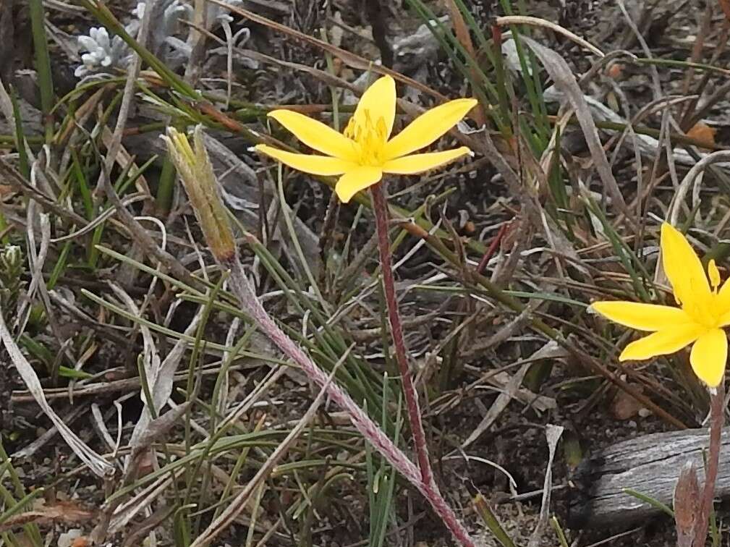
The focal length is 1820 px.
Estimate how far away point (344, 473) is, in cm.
40.4
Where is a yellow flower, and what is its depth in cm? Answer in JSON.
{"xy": [370, 142], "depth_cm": 30.0}
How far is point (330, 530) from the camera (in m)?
0.412
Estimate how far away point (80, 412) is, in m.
0.440
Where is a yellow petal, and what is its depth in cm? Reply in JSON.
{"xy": [308, 161], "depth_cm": 29.6}
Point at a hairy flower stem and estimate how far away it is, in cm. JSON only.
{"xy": [409, 474], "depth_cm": 30.6}
